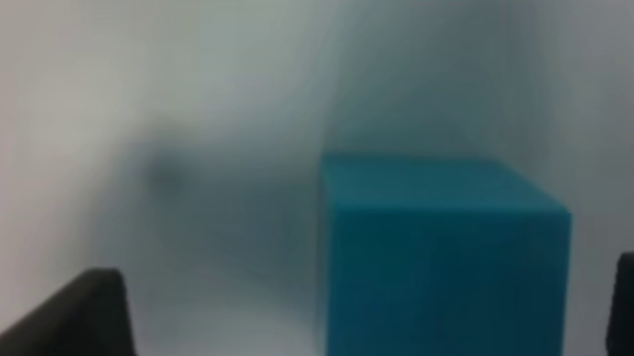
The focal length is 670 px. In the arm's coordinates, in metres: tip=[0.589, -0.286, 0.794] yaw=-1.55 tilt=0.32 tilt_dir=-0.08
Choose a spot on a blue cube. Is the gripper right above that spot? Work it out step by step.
Blue cube: pixel (443, 267)
Where the gripper would land: (355, 293)
Error right in the image ≈ 0.014 m
Error up in the image ≈ 0.007 m
Image right, in the arm's axes = (cos(yaw), sin(yaw)) = (cos(-1.55), sin(-1.55)) = (0.021, -1.000)
Image up, in the arm's axes = (-sin(yaw), cos(yaw)) = (1.000, 0.021)
Move = error right · image right + error up · image up = 0.014 · (0.021, -1.000) + 0.007 · (1.000, 0.021) = (0.007, -0.014) m
Goal = tip + move = (0.589, -0.286) + (0.007, -0.014) = (0.596, -0.300) m
Length of the move = √(0.007² + (-0.014)²) = 0.016 m
Lined up (within 0.02 m)? 0.016 < 0.02, so yes
